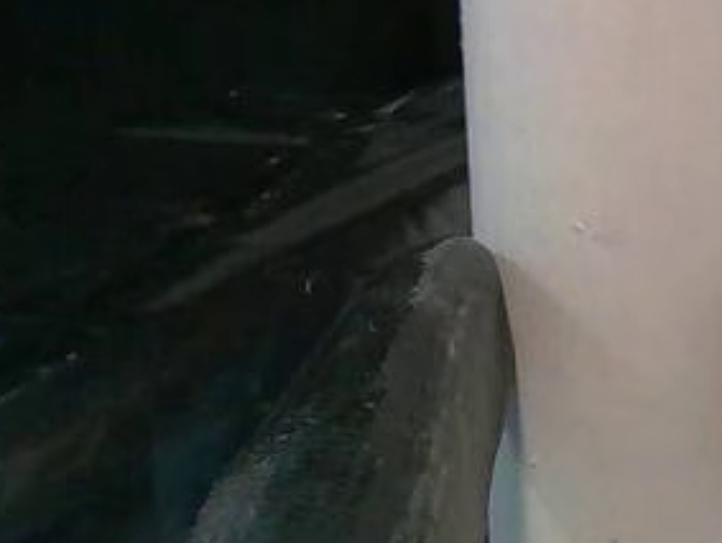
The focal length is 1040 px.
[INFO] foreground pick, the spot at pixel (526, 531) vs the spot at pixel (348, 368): the spot at pixel (348, 368)
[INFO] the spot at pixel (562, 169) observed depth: 0.09 m
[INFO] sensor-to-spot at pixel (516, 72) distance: 0.09 m
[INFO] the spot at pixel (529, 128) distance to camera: 0.09 m
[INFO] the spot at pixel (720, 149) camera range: 0.09 m
